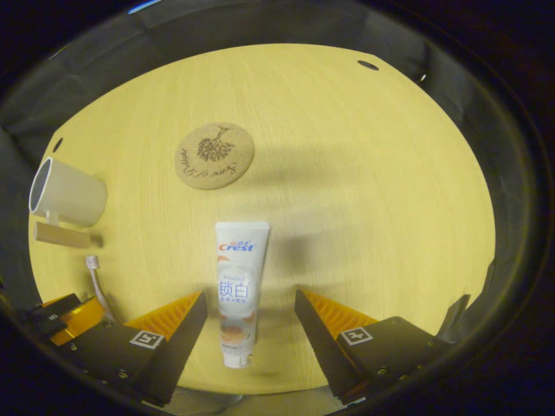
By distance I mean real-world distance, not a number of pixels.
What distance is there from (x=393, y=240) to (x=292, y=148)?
152 mm

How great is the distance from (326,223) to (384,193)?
7.9cm

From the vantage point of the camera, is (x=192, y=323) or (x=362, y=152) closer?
(x=192, y=323)

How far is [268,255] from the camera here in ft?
0.55

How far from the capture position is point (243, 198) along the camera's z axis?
0.606 ft

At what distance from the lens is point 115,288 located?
0.15 metres

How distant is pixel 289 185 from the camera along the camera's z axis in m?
0.19

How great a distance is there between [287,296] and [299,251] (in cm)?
4.8

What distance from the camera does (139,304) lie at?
149mm

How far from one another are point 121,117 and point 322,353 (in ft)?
1.59

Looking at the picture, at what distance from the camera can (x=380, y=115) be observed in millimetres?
221

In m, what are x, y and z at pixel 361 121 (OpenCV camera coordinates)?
(0.117, -0.132, 0.215)

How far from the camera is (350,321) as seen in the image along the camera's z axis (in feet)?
0.29

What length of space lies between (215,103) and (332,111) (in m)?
0.16

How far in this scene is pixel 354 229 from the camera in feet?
0.57

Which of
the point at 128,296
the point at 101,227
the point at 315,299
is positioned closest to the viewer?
the point at 315,299

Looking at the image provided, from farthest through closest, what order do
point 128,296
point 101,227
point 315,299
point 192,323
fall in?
point 101,227 → point 128,296 → point 315,299 → point 192,323

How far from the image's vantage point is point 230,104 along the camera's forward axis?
227mm

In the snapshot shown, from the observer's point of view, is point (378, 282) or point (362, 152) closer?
point (378, 282)

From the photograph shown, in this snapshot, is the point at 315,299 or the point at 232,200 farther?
the point at 232,200

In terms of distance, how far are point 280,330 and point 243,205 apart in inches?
5.70

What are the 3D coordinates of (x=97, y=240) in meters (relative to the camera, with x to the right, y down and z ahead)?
(-0.246, 0.044, 0.171)

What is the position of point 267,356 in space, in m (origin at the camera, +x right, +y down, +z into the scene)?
(-0.001, 0.169, 0.136)
